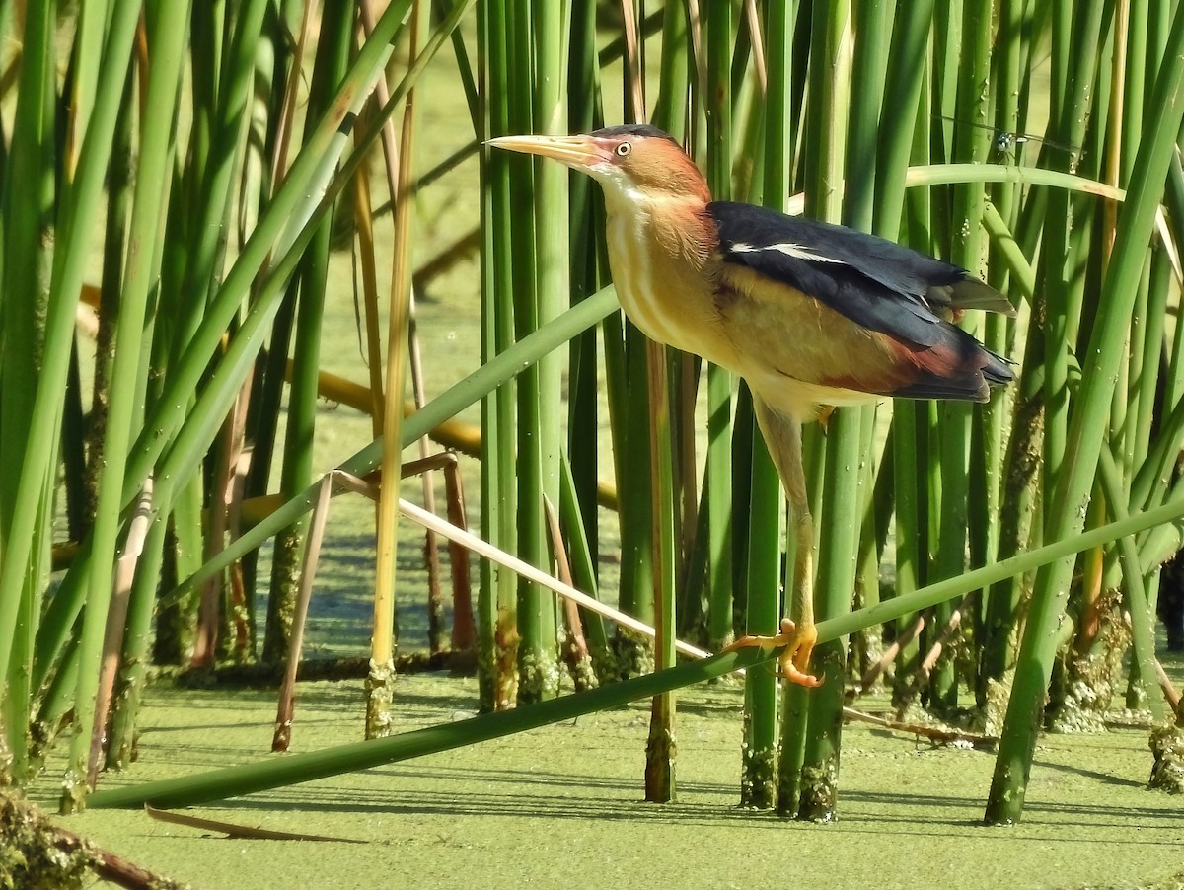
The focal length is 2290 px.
Input: need width of the least bittern
Output: 72 mm
Input: For this image, determine the depth of the least bittern.
Output: 892 mm
